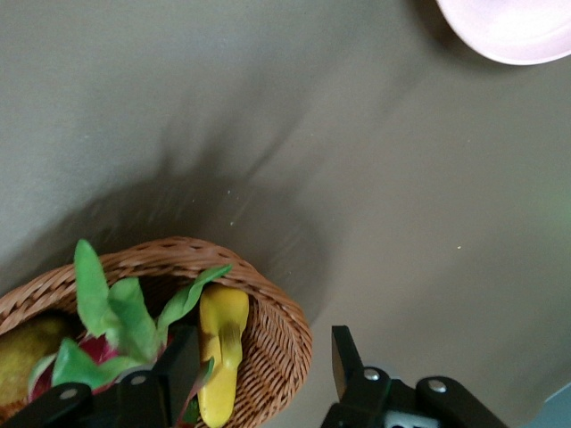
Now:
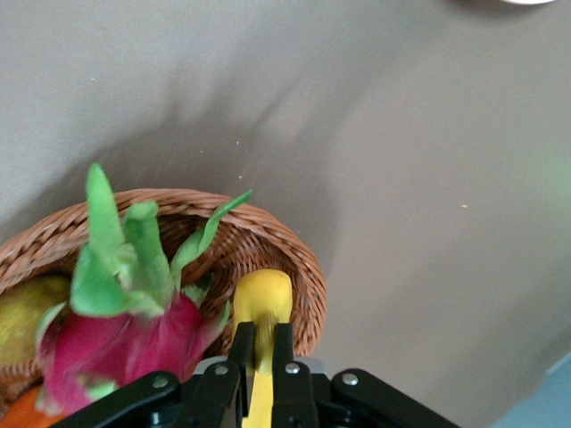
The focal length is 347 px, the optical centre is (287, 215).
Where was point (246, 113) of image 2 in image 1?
[237, 165]
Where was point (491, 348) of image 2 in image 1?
[485, 377]
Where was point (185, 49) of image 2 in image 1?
[176, 107]
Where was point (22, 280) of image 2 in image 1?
[18, 325]
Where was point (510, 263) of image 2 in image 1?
[506, 299]
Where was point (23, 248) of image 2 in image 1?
[16, 304]
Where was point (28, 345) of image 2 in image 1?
[21, 390]
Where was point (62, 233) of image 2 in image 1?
[53, 291]
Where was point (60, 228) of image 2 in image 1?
[51, 287]
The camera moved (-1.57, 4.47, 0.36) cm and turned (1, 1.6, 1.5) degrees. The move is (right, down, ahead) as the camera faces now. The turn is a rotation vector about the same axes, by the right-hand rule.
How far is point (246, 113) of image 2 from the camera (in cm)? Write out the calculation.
Match in image 1: (237, 165)
Lens distortion: small
With the camera's turn undone = (237, 165) rotated by (-1, -1.6, -1.5) degrees = (226, 172)
Shift in y = 172 - 113 = 59 px
Pixels from centre = 172 - 215 = -43 px
Depth = (focal length * move down - pixels from centre * move ahead) / shift = (347 * 4.47 - (-43) * 0.36) / 59 = (1551.09 - (-15.48)) / 59 = 1566.57 / 59 = 26.6 cm
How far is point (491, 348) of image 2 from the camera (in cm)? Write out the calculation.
Match in image 1: (485, 377)
Lens distortion: small
With the camera's turn undone = (485, 377) rotated by (-1, -1.6, -1.5) degrees = (478, 377)
Shift in y = 377 - 348 = 29 px
Pixels from centre = 377 - 215 = 162 px
Depth = (focal length * move down - pixels from centre * move ahead) / shift = (347 * 4.47 - 162 * 0.36) / 29 = (1551.09 - 58.32) / 29 = 1492.77 / 29 = 51.5 cm
